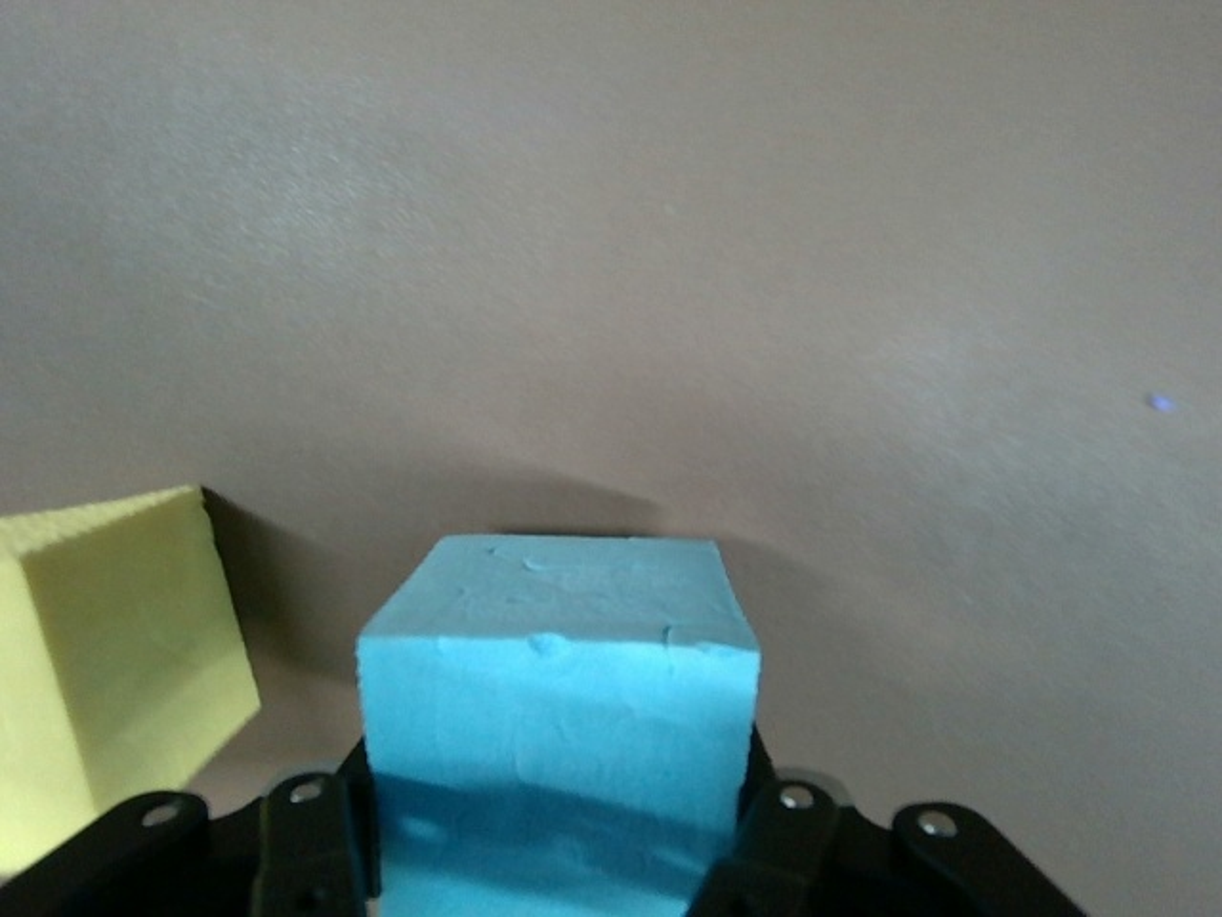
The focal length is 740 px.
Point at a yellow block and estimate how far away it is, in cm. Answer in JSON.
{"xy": [125, 667], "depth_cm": 15.6}
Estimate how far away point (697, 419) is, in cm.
18.6
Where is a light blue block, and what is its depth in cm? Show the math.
Position in the image: (558, 686)
Endpoints: (365, 725), (749, 725)
Size in the image = 749 − 365 = 384 px
Physical size ≈ 5.9 cm
Distance = focal length × physical size / size in the image = 740 × 5.9 / 384 = 11.4 cm
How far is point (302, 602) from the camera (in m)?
0.20
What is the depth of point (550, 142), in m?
0.17
